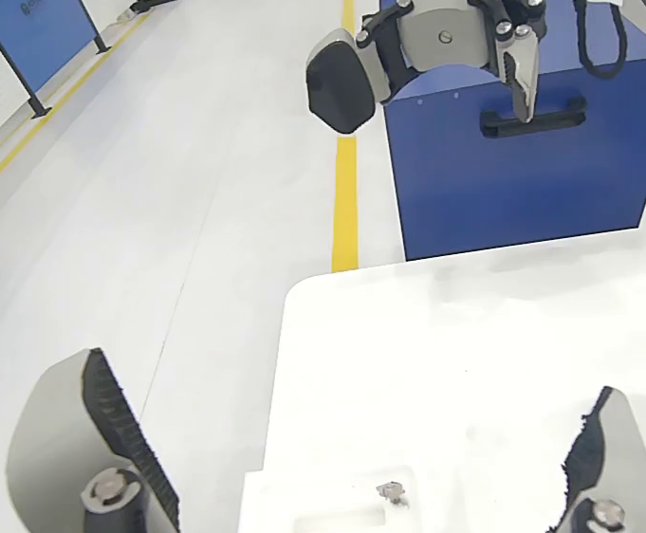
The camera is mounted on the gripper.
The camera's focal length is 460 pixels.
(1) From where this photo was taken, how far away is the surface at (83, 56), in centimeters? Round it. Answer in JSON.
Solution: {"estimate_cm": 497}
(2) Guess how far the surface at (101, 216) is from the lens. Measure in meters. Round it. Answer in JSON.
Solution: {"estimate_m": 2.48}
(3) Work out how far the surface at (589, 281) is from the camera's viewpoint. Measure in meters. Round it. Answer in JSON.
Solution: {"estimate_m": 0.62}
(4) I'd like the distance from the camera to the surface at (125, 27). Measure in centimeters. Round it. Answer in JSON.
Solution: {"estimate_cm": 555}
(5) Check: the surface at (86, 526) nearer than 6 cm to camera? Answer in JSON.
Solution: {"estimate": false}
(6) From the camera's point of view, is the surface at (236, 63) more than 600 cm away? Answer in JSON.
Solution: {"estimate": false}
